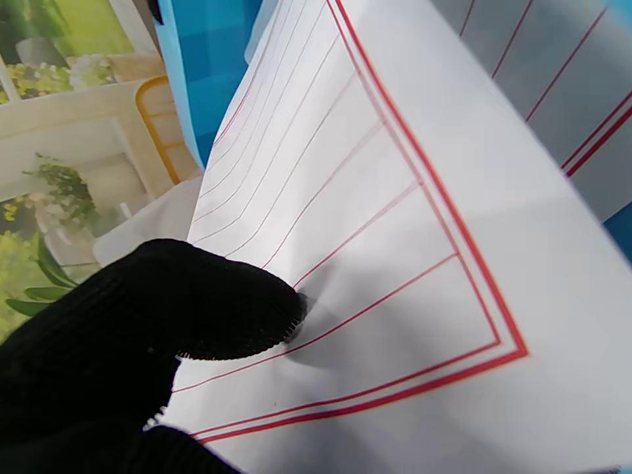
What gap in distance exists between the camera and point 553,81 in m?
0.09

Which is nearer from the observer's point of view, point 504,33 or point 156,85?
point 504,33

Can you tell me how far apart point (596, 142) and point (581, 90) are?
13mm

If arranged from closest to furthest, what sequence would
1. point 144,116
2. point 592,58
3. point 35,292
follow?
point 592,58, point 35,292, point 144,116

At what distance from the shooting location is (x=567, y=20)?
82mm

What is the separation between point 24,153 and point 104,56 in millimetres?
200

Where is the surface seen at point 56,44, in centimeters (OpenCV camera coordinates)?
(-38.5, -28.6, 55.5)

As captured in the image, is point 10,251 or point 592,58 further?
point 10,251

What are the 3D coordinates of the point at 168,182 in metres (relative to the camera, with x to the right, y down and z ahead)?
(-0.224, -0.083, 0.557)

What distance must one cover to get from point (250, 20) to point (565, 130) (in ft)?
0.68

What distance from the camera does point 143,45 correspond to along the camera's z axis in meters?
0.61

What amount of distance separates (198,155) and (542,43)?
220 mm

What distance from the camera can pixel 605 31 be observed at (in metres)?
0.08

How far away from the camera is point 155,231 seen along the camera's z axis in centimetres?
52.8

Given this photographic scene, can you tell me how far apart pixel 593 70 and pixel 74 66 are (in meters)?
0.67

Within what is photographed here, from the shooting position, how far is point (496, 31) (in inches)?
3.83

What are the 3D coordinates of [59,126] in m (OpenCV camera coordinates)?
(-0.359, -0.155, 0.519)

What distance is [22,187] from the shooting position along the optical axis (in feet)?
1.56

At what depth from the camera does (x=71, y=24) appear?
57.4 cm

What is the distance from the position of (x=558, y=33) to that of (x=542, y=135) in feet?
0.08

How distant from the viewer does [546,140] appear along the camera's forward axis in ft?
0.32

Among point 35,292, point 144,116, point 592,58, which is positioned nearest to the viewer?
point 592,58

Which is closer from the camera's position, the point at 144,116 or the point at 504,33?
the point at 504,33
